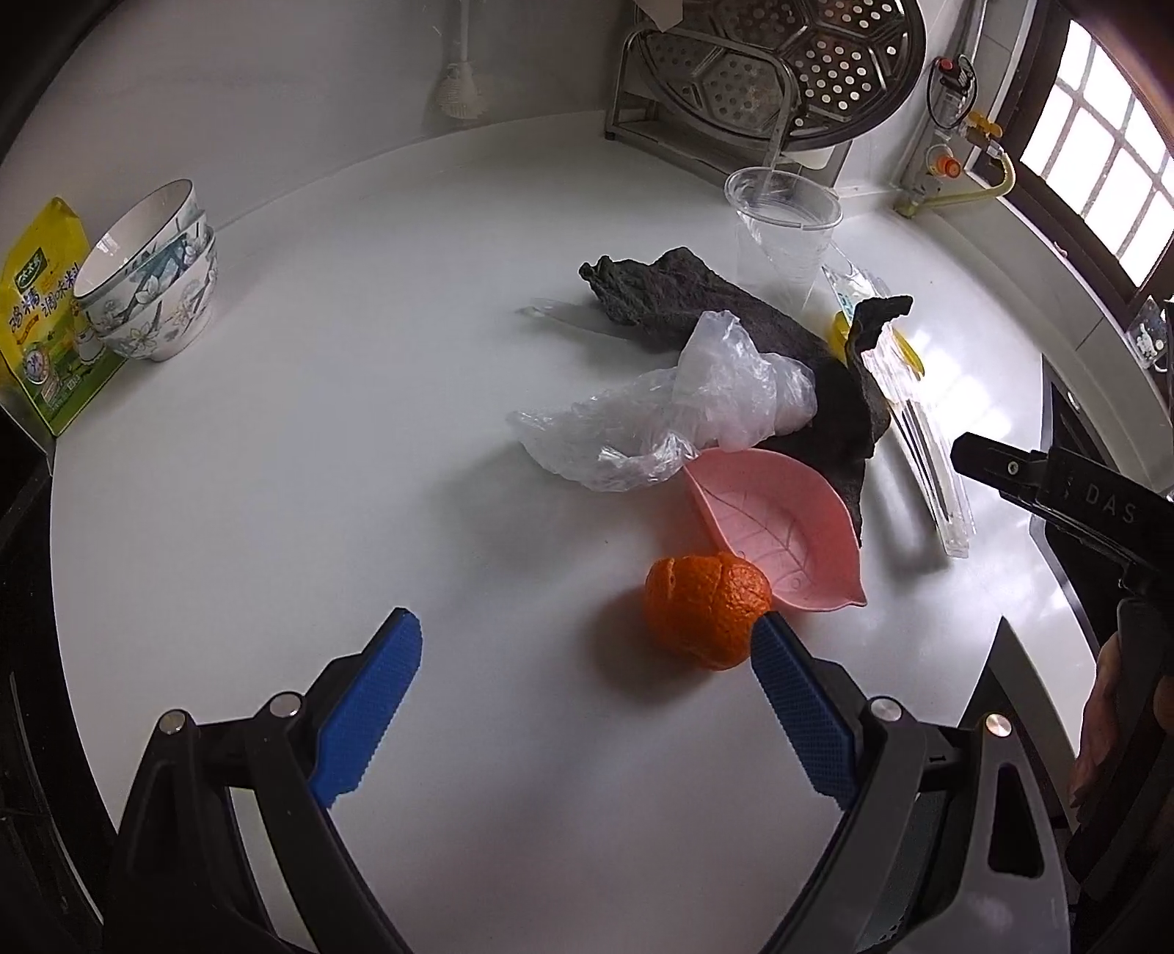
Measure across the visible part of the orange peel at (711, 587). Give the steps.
Real size ≈ 3.8 cm
Edges: (679, 652), (730, 552)
Apparent size = √((730 - 679)² + (652 - 552)²) = 112 px
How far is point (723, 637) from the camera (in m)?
0.135
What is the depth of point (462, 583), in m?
0.169
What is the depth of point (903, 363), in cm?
23.5
